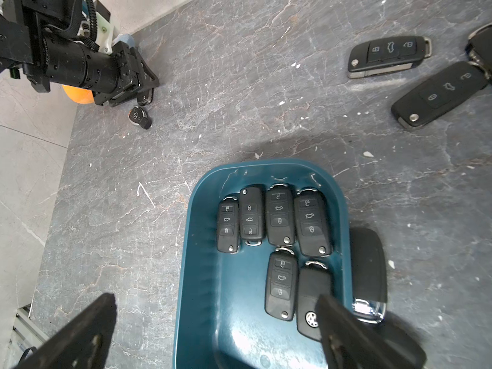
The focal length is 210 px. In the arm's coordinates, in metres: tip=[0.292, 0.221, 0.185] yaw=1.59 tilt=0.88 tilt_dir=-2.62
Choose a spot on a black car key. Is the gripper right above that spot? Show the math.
Black car key: pixel (392, 54)
Going straight down, the gripper lands at: (291, 272)
Offset right in the image ≈ 0.121 m
Offset up in the image ≈ 0.206 m
Image right, in the arm's axes = (cos(yaw), sin(yaw)) = (cos(1.59), sin(1.59)) = (-0.019, 1.000)
Image up, in the arm's axes = (-sin(yaw), cos(yaw)) = (-1.000, -0.019)
Move = offset right × image right + offset up × image up = 0.121 × (-0.019, 1.000) + 0.206 × (-1.000, -0.019) = (-0.208, 0.117) m
Target = tip + move = (0.292, 0.221) + (-0.208, 0.117) = (0.084, 0.338) m
Distance to move = √((-0.208)² + 0.117²) = 0.239 m
Lined up (within 0.02 m)? 0.239 ≥ 0.02, so no
